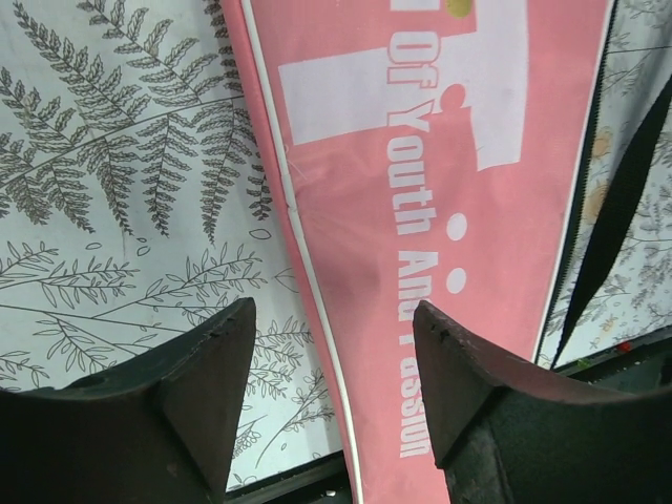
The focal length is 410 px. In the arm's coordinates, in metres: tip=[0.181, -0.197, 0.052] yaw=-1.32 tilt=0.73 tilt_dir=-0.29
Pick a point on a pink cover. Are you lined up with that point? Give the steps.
Pink cover: at (421, 123)
Where the gripper would land if it went straight down: (310, 290)
Gap right in the image ≈ 0.044 m
Gap up in the image ≈ 0.066 m
Image right, in the arm's axes = (cos(yaw), sin(yaw)) = (cos(-1.32), sin(-1.32)) = (0.248, -0.969)
Image up, in the arm's axes = (-sin(yaw), cos(yaw)) = (0.969, 0.248)
Move = gap right × image right + gap up × image up = 0.044 × (0.248, -0.969) + 0.066 × (0.969, 0.248) = (0.075, -0.026) m
Target = tip + move = (0.181, -0.197) + (0.075, -0.026) = (0.256, -0.223) m
Length of the move = √(0.075² + (-0.026)²) = 0.079 m
Lined up (within 0.02 m)? 0.079 ≥ 0.02, so no
